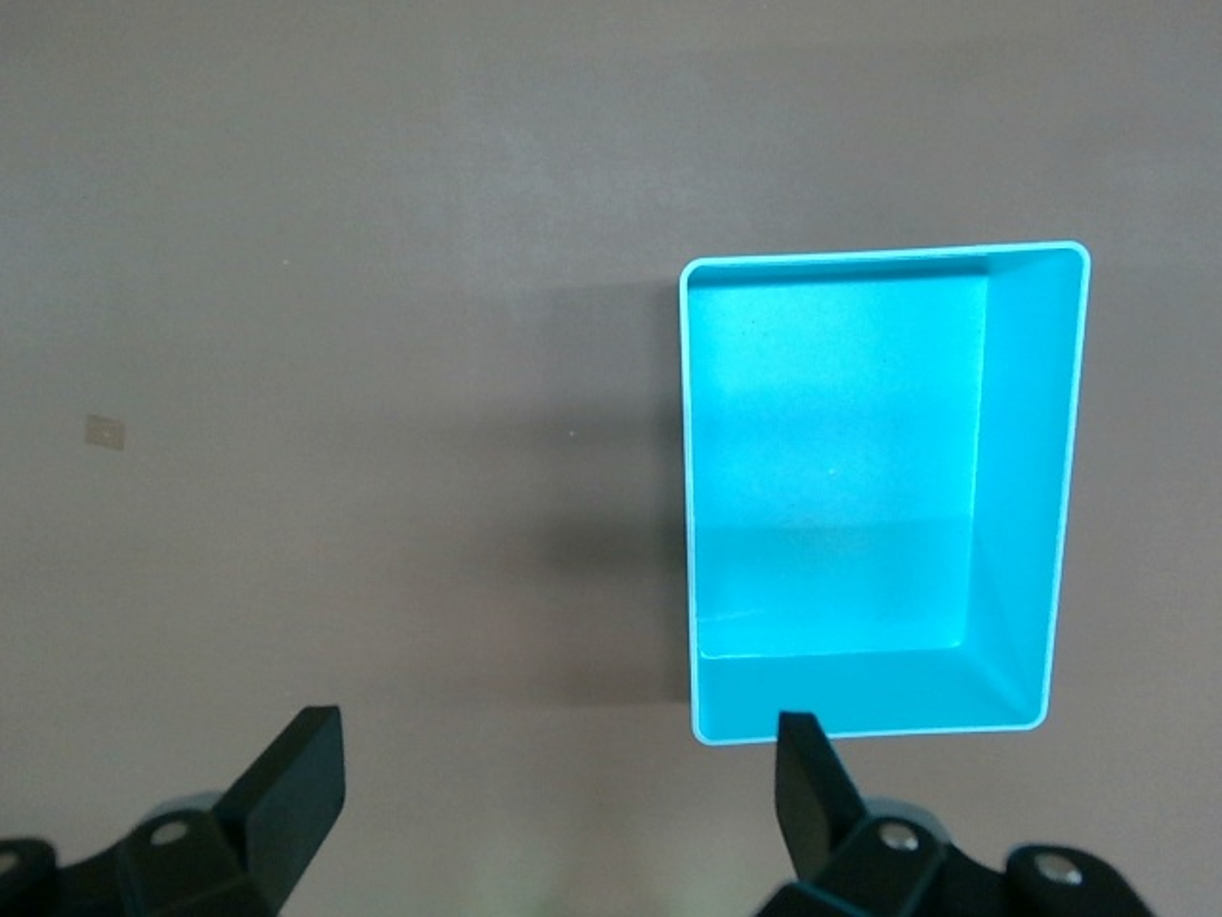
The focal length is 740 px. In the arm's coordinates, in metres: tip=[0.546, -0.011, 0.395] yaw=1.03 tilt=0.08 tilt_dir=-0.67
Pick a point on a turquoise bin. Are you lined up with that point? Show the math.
Turquoise bin: pixel (881, 400)
Going straight down, the gripper lands at: (601, 436)
Error right in the picture ~ 0.208 m
Error up in the picture ~ 0.026 m
Picture right, in the arm's axes = (cos(yaw), sin(yaw)) = (cos(1.03), sin(1.03)) = (0.515, 0.857)
Picture up, in the arm's axes = (-sin(yaw), cos(yaw)) = (-0.857, 0.515)
Move = error right * picture right + error up * picture up = 0.208 * (0.515, 0.857) + 0.026 * (-0.857, 0.515) = (0.085, 0.192) m
Goal = tip + move = (0.546, -0.011) + (0.085, 0.192) = (0.631, 0.181) m
Distance to move = sqrt(0.085**2 + 0.192**2) = 0.210 m
Lined up (within 0.02 m)? 0.210 >= 0.02, so no
